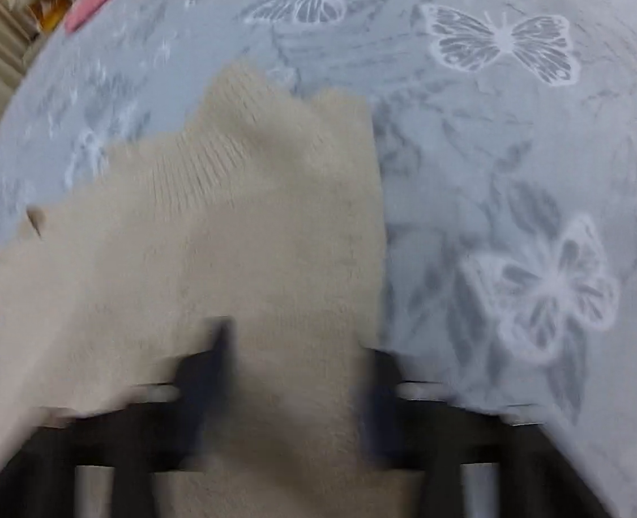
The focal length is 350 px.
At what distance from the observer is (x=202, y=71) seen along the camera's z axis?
0.886ft

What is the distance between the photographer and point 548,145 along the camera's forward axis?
14.3cm

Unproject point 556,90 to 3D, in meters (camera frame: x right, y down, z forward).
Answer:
(0.139, -0.092, 0.150)

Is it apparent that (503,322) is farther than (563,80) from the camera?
No

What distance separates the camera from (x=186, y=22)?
337 millimetres

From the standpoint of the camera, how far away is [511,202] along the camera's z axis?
0.14 m

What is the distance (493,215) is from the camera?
143 millimetres

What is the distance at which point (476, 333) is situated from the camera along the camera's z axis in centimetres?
12.7

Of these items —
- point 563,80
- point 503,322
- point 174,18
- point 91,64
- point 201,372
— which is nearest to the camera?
point 201,372

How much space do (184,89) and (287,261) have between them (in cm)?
21.9

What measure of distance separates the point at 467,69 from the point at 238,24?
9.04 inches

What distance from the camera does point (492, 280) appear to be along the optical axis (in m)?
0.13

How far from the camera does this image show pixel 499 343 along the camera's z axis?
0.400ft

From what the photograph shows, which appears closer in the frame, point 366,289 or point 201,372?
point 201,372

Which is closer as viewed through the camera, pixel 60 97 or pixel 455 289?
pixel 455 289

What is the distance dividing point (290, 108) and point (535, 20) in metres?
0.19

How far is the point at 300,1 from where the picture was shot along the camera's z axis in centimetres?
26.1

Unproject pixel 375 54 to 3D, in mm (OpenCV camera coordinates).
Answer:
(40, -134, 203)

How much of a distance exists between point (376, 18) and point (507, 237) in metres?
0.19

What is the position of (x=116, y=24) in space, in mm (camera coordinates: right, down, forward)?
(-377, -446, 478)

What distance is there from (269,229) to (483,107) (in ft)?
0.43

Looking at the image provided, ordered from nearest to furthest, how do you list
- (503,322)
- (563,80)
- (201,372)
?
(201,372) < (503,322) < (563,80)

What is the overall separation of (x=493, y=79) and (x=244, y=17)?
250 mm
